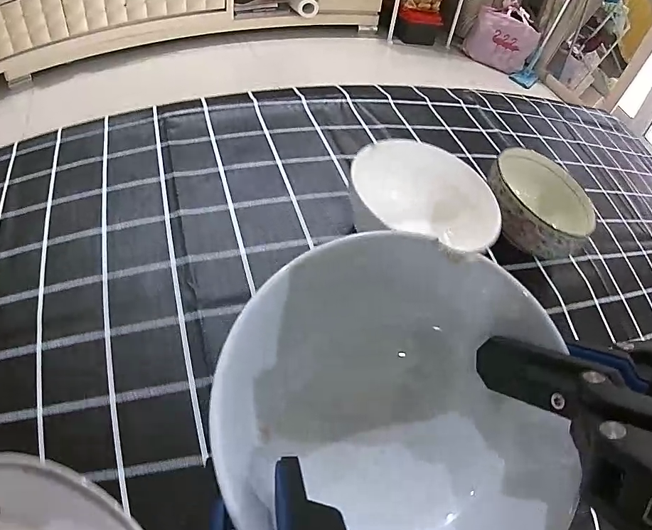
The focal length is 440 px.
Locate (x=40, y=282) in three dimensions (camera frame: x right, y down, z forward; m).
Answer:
(-0.206, 0.005, 0.270)

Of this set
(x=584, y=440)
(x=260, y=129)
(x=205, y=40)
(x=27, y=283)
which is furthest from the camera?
(x=205, y=40)

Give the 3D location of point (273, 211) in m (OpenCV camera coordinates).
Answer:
(-0.040, -0.042, 0.340)

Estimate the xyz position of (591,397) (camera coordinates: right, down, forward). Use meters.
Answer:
(0.075, 0.031, 0.100)

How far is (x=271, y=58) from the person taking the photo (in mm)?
1373

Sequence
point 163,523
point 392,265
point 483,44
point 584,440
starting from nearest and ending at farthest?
point 584,440 < point 392,265 < point 163,523 < point 483,44

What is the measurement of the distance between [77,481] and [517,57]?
6.715 feet

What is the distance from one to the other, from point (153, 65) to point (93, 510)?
1450mm

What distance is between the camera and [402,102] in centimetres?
47.7

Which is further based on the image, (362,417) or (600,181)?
(600,181)

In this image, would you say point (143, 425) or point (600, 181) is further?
point (600, 181)

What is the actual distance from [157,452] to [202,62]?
1388mm

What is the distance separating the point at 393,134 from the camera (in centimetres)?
43.4

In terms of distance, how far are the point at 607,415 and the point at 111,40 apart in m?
1.615

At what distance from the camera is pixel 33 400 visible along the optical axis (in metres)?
0.218

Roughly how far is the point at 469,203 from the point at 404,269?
0.700 feet

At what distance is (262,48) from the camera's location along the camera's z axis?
1419 millimetres

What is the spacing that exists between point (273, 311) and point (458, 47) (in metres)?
1.998

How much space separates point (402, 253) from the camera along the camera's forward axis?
13.3cm

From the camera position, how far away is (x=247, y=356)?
0.116 m

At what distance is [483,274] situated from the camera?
13.3cm

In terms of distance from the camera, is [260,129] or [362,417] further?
[260,129]

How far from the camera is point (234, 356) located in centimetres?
11.1
